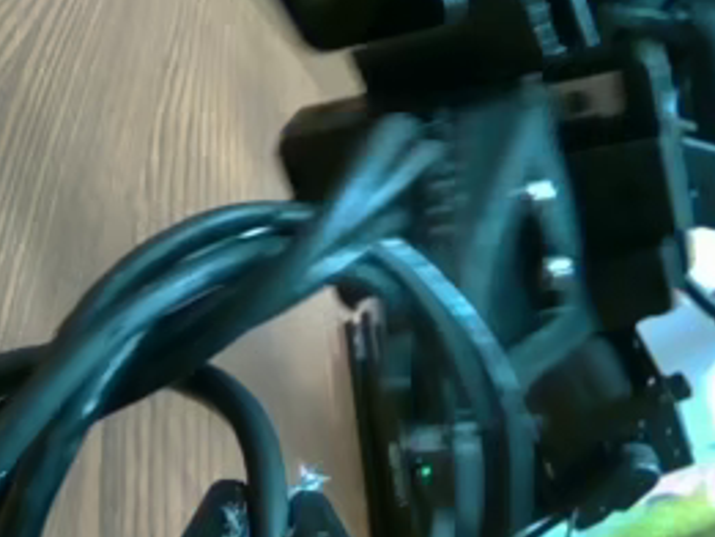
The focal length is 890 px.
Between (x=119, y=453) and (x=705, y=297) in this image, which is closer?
(x=119, y=453)

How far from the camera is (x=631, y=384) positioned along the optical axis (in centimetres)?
44.3

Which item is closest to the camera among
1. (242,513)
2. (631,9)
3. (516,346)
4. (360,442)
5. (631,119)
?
(242,513)

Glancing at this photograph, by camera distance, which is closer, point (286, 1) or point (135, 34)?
point (286, 1)

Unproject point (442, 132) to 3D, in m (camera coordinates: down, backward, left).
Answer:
(-0.032, -0.212, -0.020)

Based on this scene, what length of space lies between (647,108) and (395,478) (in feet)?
1.069

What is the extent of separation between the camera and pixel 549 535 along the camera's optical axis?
1.467 ft

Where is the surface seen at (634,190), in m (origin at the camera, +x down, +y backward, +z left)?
(-0.020, -0.233, -0.070)

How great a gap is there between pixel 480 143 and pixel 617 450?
27.3 cm

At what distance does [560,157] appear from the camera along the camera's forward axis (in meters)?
0.236

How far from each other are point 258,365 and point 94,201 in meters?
0.127

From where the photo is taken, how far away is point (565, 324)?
0.222 meters

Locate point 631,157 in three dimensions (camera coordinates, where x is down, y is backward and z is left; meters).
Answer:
(-0.029, -0.232, -0.069)

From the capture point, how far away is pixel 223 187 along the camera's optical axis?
55.6 centimetres

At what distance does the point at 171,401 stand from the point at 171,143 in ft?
0.633

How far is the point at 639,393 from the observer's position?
0.440 meters

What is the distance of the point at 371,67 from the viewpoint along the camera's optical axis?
0.767 ft

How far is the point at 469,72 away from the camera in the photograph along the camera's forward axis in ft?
0.760

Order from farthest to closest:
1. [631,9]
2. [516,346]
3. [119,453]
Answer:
[119,453] → [631,9] → [516,346]

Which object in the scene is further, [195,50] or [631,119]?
[195,50]

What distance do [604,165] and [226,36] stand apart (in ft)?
1.836

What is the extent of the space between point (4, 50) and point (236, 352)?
18.7 cm

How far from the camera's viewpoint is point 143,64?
0.542 metres
